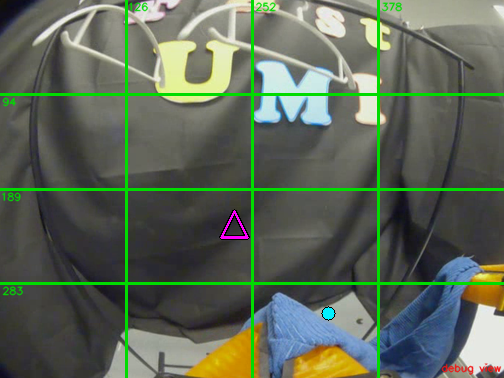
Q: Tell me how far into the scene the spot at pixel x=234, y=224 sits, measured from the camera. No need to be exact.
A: around 94 cm
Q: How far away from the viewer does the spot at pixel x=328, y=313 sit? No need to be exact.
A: around 113 cm
